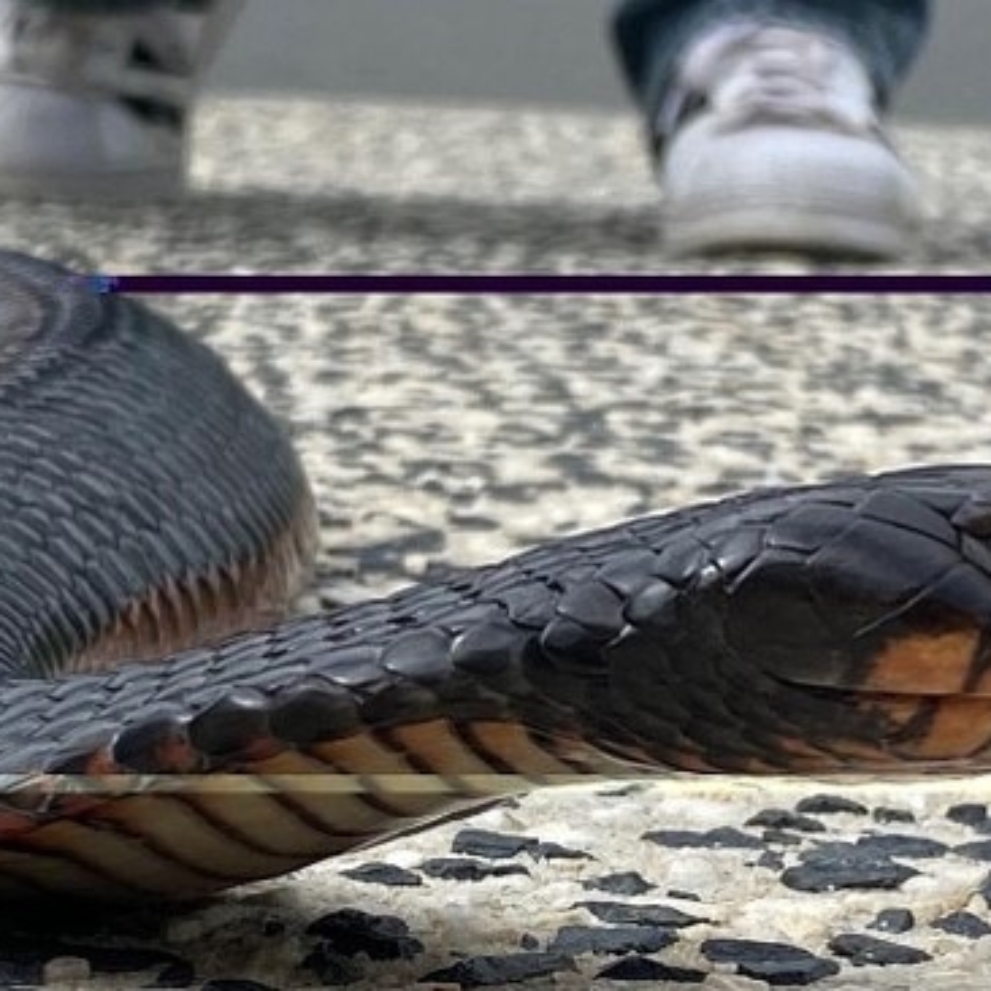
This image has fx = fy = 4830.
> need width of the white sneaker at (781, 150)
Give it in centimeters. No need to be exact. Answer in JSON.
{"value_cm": 10}
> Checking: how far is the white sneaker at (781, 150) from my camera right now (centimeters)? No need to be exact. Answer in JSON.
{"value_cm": 203}
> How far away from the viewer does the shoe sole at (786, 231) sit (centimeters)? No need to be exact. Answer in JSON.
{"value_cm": 200}
